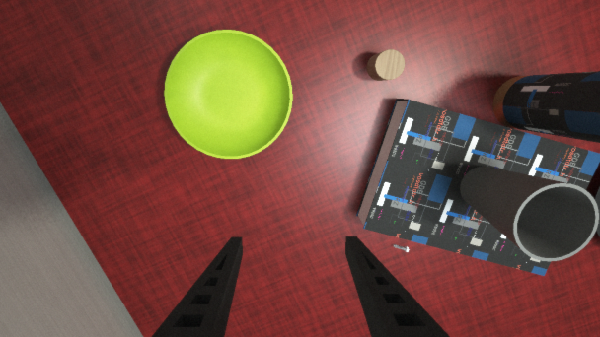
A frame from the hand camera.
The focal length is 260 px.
Moving straight along its axis, the tool tip reaches the level of the cylinder after 20.3 centimeters.
From the fingertips, the distance to the cup comes to 29.9 centimeters.
Taken left-right from the claw, the book is located 17.5 centimeters right.
Getting the TCP in line with the cylinder takes 10.8 centimeters right and 8.4 centimeters up.
To line up with the bowl at pixel x=228, y=94, the gripper must shift left.
Along the gripper's pointing direction, the bowl at pixel x=228, y=94 lies ahead of the fingertips by 23.0 centimeters.
